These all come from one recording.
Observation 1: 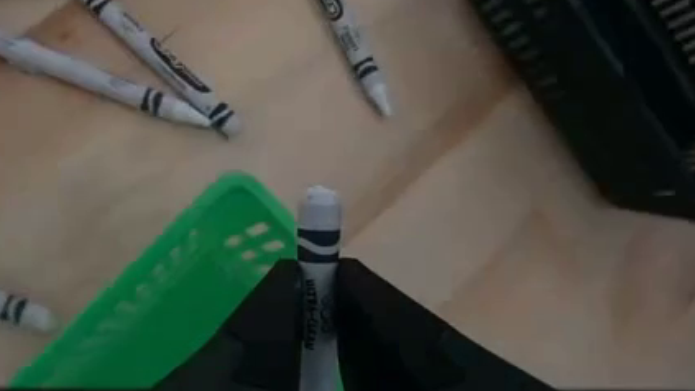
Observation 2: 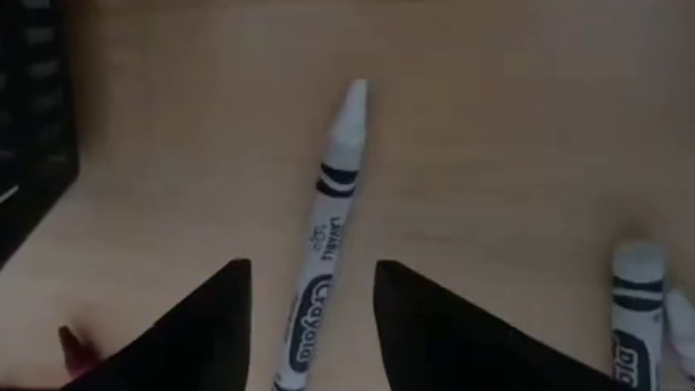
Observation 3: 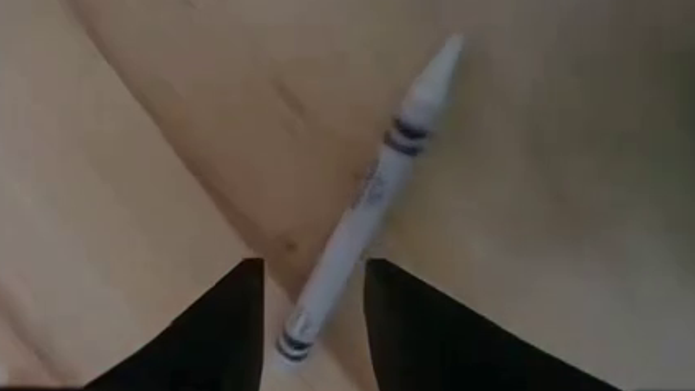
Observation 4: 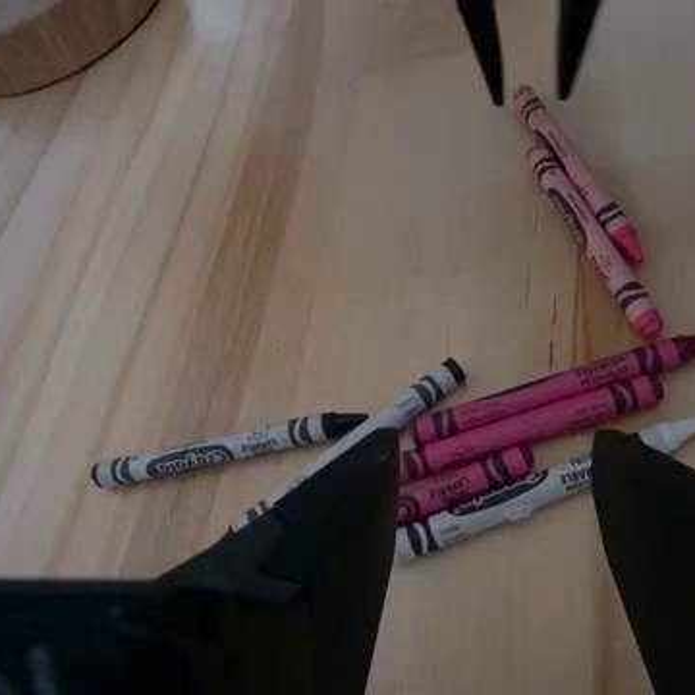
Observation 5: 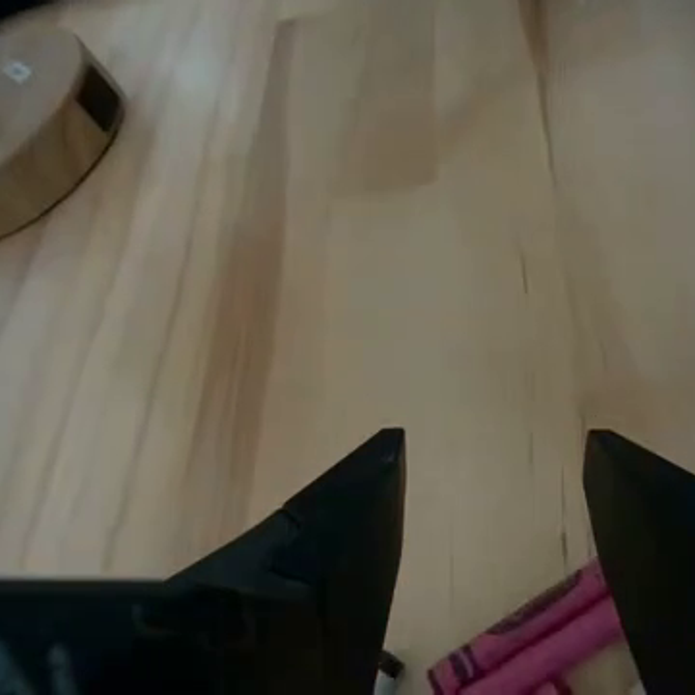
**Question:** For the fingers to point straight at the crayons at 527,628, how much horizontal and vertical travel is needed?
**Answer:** Jog 1.1 cm right and 6.5 cm down.

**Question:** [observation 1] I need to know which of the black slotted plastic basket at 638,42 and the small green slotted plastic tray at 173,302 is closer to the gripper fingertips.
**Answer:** The small green slotted plastic tray.

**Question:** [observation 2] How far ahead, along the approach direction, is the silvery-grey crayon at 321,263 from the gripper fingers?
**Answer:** Approximately 1.5 cm.

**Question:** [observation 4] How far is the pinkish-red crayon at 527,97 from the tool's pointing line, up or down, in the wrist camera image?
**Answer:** Approximately 6.6 cm up.

